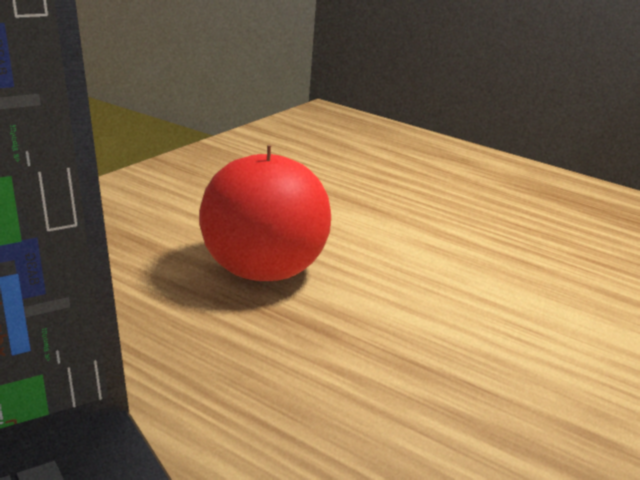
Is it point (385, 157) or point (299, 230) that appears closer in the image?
point (299, 230)

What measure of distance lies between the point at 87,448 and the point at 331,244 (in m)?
0.263

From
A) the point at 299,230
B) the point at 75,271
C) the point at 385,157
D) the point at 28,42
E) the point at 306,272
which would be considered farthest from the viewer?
the point at 385,157

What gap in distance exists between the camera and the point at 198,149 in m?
0.733

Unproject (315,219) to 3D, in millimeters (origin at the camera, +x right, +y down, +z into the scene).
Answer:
(-3, -12, 503)

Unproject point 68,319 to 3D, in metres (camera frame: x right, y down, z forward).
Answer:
(-0.112, 0.036, 0.370)

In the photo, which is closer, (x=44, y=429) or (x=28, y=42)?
(x=28, y=42)

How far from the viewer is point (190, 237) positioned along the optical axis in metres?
0.581

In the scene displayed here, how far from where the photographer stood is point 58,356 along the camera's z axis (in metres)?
0.370

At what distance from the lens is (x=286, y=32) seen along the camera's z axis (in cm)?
272.7

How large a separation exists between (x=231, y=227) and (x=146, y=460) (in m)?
0.168

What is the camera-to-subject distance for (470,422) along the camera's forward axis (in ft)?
1.387

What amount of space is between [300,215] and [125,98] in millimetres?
2892

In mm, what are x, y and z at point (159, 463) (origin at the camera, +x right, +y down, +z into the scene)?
(-70, 98, 363)

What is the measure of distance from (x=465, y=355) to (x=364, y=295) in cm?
8.2

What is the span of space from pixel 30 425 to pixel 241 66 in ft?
8.538

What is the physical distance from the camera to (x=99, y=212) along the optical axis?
1.211 ft

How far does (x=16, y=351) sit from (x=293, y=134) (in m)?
0.464

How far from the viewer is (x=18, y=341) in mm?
359

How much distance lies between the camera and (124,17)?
3090 millimetres

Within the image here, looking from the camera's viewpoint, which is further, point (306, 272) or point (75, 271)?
point (306, 272)

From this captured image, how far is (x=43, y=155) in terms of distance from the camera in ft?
1.152

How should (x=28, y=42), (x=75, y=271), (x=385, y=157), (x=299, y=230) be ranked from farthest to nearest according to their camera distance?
(x=385, y=157) → (x=299, y=230) → (x=75, y=271) → (x=28, y=42)
